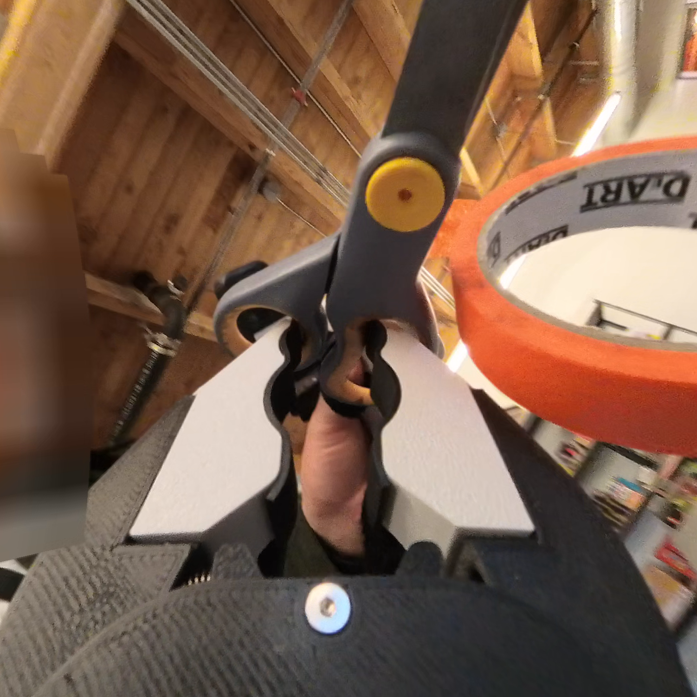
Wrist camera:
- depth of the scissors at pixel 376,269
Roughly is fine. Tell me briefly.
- Maybe 11 centimeters.
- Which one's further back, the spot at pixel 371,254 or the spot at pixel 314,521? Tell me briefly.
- The spot at pixel 314,521, it's more distant.
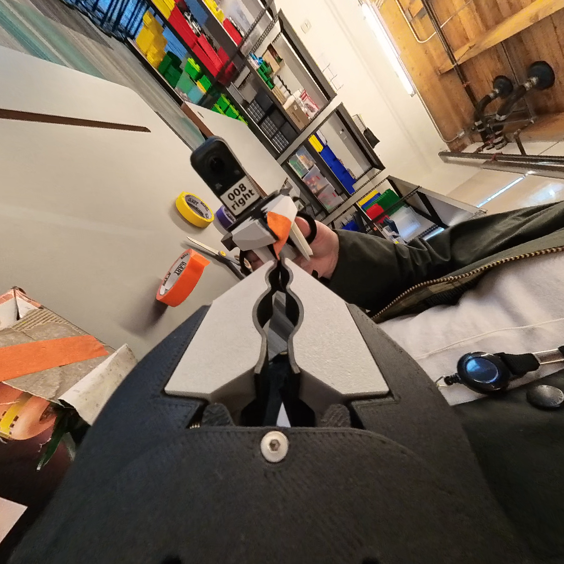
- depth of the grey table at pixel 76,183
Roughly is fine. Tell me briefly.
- Maybe 40 centimeters.
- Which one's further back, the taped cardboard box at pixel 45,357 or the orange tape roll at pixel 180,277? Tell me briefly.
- The orange tape roll, it's more distant.
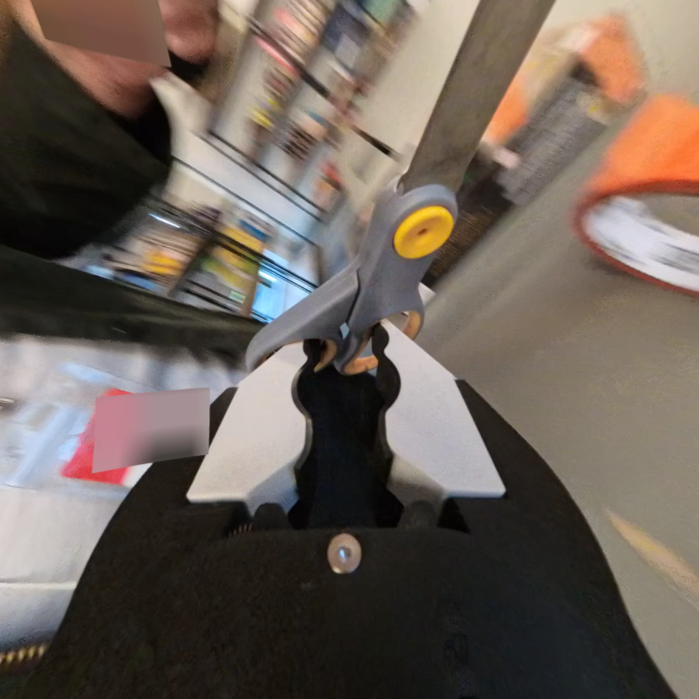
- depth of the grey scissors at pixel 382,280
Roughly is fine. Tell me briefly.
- Maybe 10 centimeters.
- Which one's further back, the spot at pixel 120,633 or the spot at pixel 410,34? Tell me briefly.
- The spot at pixel 410,34, it's more distant.
